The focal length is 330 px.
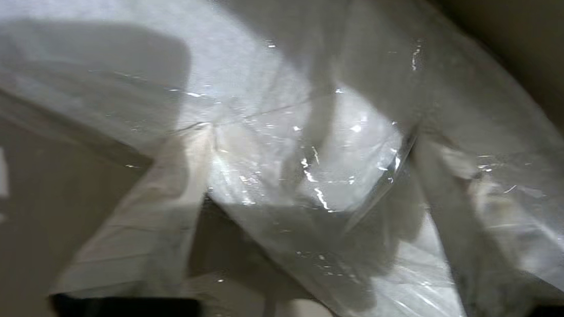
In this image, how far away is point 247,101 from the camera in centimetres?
13.8

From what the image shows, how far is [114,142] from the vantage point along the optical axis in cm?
13.6

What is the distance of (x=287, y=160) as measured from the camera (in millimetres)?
135

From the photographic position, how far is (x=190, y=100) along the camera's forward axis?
0.137m
